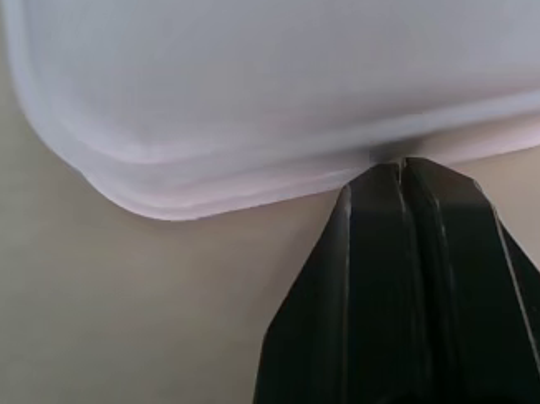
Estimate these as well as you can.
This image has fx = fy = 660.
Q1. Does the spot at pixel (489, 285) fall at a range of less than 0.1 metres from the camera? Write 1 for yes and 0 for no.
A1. 1

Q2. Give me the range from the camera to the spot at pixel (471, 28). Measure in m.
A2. 0.082

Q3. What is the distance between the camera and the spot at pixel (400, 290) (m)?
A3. 0.063

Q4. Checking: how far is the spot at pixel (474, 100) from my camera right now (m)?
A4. 0.083

